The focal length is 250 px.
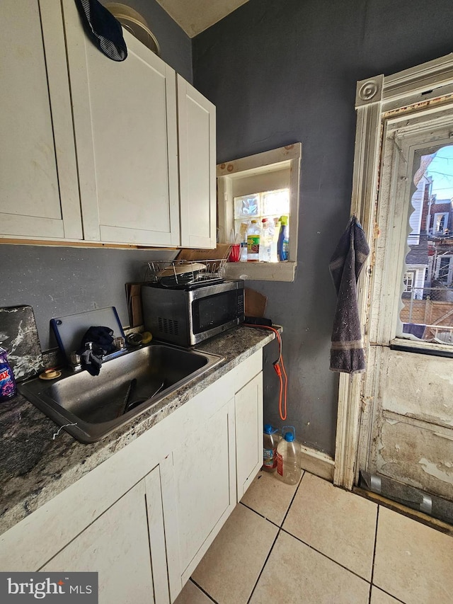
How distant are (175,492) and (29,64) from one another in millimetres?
1373

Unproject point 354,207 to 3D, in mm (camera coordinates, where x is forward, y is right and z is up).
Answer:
(1226, 637, 473)

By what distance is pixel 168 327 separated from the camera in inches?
50.1

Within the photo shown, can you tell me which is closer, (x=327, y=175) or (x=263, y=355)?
(x=327, y=175)

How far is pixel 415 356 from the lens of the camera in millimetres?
1280

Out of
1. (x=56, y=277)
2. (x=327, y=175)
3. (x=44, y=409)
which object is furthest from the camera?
(x=327, y=175)

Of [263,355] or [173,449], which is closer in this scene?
[173,449]

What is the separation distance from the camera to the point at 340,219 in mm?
1311

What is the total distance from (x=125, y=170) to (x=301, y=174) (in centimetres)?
96

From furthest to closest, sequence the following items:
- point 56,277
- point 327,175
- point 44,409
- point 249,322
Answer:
1. point 249,322
2. point 327,175
3. point 56,277
4. point 44,409

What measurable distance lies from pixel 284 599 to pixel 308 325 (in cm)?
120

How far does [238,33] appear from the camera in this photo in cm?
150

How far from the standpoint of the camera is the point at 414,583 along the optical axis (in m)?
1.03

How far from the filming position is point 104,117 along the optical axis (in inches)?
33.8

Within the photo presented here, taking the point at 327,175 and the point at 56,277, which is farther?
the point at 327,175

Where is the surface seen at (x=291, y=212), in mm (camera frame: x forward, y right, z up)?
(1452, 382, 527)

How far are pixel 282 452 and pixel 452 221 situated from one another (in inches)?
61.2

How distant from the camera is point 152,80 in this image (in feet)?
3.30

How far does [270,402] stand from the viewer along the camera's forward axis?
5.59ft

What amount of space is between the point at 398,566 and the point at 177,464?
114 cm

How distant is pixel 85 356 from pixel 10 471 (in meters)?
0.52

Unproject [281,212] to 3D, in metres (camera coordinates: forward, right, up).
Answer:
(1.55, 0.35, 0.57)

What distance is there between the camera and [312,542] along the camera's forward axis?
47.0 inches
